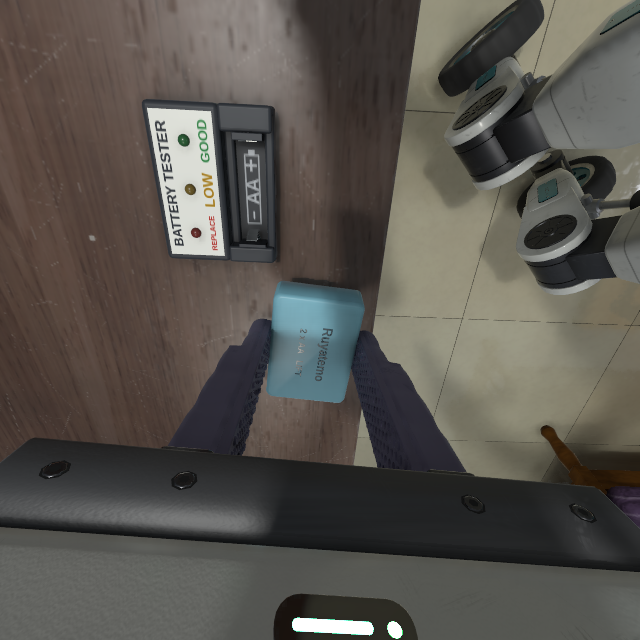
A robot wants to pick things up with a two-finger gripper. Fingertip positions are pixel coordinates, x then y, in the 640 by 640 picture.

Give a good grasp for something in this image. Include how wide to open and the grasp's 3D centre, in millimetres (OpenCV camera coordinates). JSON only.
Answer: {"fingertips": [[144, 182], [295, 190]], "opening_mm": 89, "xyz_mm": [-59, -79, 201]}

